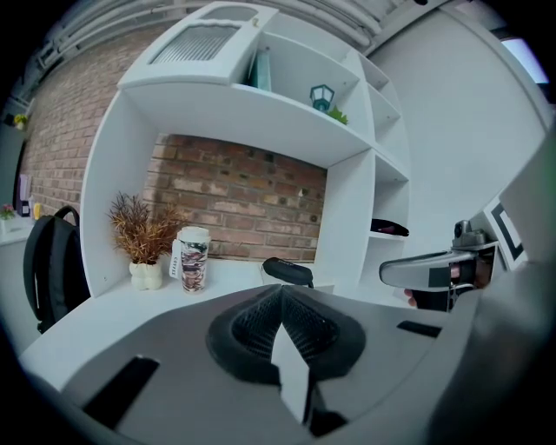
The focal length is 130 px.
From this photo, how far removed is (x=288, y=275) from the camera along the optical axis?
13.71 inches

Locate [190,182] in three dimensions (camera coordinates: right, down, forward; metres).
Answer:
(-0.342, -0.148, 0.439)

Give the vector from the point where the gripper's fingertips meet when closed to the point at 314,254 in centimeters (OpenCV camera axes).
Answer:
(17.1, 11.4, 53.4)

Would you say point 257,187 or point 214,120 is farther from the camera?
point 257,187

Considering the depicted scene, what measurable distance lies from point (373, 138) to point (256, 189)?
455mm

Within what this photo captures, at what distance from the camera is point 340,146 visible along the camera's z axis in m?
0.351

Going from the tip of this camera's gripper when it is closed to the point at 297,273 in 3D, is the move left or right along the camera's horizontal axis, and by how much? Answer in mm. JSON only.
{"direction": "right", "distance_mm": 41}

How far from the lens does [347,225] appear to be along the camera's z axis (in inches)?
15.28

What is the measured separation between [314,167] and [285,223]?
313 millimetres

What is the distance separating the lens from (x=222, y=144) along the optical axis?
46.3 centimetres

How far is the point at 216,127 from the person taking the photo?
328 mm

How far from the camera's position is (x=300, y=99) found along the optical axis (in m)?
0.453

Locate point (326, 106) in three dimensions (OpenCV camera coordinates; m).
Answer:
(0.143, -0.355, 0.316)

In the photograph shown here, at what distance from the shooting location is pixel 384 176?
17.00 inches

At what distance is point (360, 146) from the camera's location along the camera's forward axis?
12.71 inches

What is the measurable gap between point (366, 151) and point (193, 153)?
2.016ft

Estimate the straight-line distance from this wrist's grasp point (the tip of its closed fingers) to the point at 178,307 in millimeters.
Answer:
335

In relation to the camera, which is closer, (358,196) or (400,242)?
(358,196)

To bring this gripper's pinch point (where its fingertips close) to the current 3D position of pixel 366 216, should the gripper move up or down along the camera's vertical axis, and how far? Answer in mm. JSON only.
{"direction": "up", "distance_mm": 66}

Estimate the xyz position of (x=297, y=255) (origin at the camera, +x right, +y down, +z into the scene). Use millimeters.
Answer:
(85, 165, 610)

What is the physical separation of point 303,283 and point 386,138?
763mm

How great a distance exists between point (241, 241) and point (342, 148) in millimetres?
496

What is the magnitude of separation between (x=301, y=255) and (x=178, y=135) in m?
0.761

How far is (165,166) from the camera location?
1.305ft

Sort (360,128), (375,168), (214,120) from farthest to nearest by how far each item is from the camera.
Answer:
(375,168)
(360,128)
(214,120)

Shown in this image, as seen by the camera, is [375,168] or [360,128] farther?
[375,168]

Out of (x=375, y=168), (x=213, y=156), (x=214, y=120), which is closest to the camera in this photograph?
(x=214, y=120)
